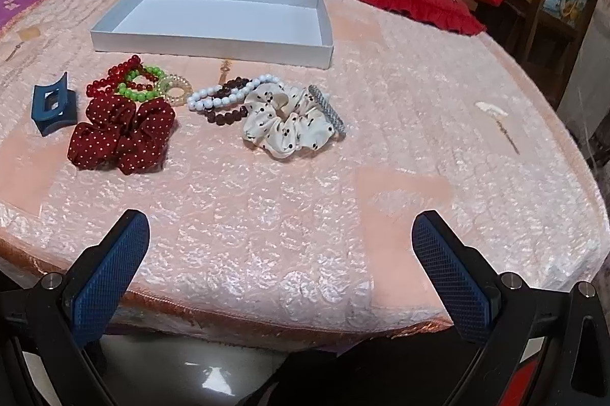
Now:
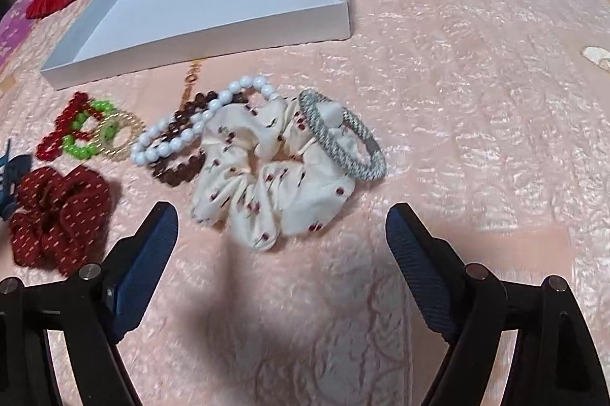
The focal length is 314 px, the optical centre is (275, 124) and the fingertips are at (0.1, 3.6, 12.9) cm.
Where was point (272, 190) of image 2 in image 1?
[295, 124]
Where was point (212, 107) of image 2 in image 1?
[249, 85]
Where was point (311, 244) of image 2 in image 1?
[307, 161]
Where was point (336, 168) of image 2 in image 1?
[328, 119]
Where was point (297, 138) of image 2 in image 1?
[307, 105]
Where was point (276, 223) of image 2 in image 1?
[297, 140]
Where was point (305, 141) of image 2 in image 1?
[310, 108]
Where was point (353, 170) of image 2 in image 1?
[335, 122]
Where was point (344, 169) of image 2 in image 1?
[332, 121]
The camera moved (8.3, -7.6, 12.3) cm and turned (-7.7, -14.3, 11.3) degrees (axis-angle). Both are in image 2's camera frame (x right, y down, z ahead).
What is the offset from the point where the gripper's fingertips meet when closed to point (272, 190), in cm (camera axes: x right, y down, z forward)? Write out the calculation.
Match in image 1: (295, 124)
Lens distortion: small
Corrected for the turn = (295, 124) rotated by (7.7, 14.3, -11.3) degrees = (372, 68)
Shift in y = 68 - 190 = -122 px
Pixels from centre = 68 - 124 = -56 px
Depth = (focal length * move down - pixels from centre * move ahead) / shift = (314 * (-7.6) - (-56) * 12.3) / (-122) = (-2386.4 - (-688.8)) / (-122) = -1697.6 / (-122) = 13.9 cm
Right of the camera = (x - centre x) * depth / focal length = (272 - 275) * 13.9 / 314 = -0.1 cm
Down from the camera = (y - centre y) * depth / focal length = (190 - 124) * 13.9 / 314 = 2.9 cm
From the fingertips = (right, down, depth) - fingertips = (-0.1, 2.9, 13.9) - (0.1, 3.6, 12.9) = (-0.2, -0.7, 1.0) cm
Would the fingertips close on that exact spot? maybe
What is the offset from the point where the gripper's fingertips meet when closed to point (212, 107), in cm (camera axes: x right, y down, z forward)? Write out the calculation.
Match in image 1: (249, 85)
Lens distortion: small
Corrected for the turn = (249, 85) rotated by (7.7, 14.3, -11.3) degrees = (316, 39)
Shift in x = 316 - 212 = 104 px
Pixels from centre = 316 - 275 = 41 px
Depth = (focal length * move right - pixels from centre * move ahead) / shift = (314 * 8.3 - 41 * 12.3) / 104 = (2606.2 - 504.3) / 104 = 2101.9 / 104 = 20.2 cm
Right of the camera = (x - centre x) * depth / focal length = (212 - 275) * 20.2 / 314 = -4.1 cm
Down from the camera = (y - centre y) * depth / focal length = (107 - 124) * 20.2 / 314 = -1.1 cm
From the fingertips = (right, down, depth) - fingertips = (-4.1, -1.1, 20.2) - (0.1, 3.6, 12.9) = (-4.2, -4.7, 7.3) cm
Would the fingertips close on that exact spot? no
